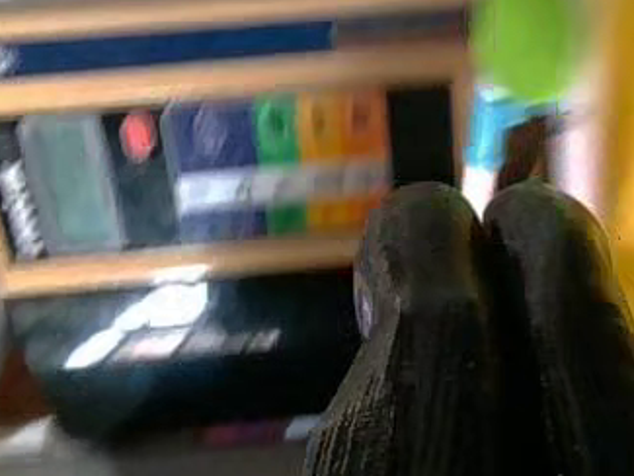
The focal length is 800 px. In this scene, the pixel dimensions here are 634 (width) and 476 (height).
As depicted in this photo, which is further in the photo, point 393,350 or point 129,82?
point 129,82

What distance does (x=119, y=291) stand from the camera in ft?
1.35

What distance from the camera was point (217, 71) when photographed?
1.188 ft

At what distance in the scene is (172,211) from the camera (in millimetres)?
391

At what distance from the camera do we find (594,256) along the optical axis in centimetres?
7.8

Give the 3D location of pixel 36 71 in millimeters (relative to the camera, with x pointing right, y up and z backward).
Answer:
(-123, 75, -370)

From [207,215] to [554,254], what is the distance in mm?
321

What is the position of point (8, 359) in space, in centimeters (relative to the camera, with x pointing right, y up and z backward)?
(-15.6, -6.2, -43.6)

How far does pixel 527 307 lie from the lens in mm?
73

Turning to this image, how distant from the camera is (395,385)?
0.209ft

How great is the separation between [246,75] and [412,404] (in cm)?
31.4

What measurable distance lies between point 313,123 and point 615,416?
317mm

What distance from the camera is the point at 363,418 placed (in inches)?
2.47

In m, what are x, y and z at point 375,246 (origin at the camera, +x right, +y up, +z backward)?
(0.007, -0.001, -0.093)

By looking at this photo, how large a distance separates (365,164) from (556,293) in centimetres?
30.4

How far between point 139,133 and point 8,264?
0.10 metres

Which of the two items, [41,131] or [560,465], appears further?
[41,131]

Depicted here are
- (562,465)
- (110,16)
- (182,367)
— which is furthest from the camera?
(182,367)

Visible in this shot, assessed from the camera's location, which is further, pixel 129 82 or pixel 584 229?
pixel 129 82

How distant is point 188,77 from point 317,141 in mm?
64

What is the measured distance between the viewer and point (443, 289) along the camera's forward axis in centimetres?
7.3

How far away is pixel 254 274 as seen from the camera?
0.40 meters

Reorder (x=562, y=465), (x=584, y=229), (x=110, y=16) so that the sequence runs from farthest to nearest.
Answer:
(x=110, y=16)
(x=584, y=229)
(x=562, y=465)
